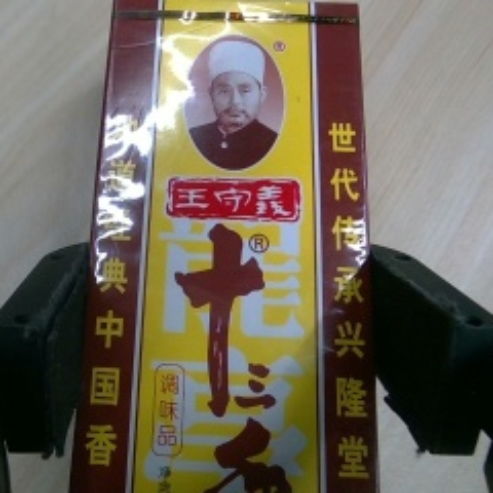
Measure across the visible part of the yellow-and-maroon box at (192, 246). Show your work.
Actual size: about 5.1 cm
Edges: (93, 246), (366, 246)
Size in the image = 366 - 93 = 273 px
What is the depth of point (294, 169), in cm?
8.5
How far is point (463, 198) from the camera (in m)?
0.13
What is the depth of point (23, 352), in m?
0.06
